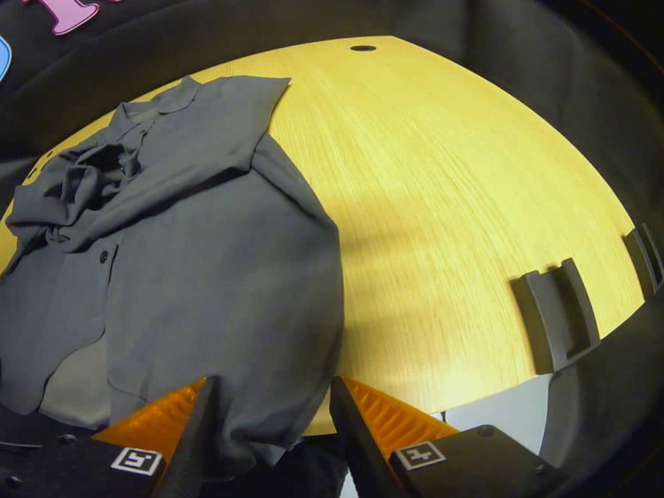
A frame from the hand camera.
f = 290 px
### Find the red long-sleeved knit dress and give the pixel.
Can't see any red long-sleeved knit dress.

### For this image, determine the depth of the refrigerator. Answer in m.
Not visible.

### Let me know the depth of the point at (431, 127). Answer in m.
0.266

### Is the point at (146, 394) farther from the camera than the flat collar? Write 1 for yes and 0 for no.
0

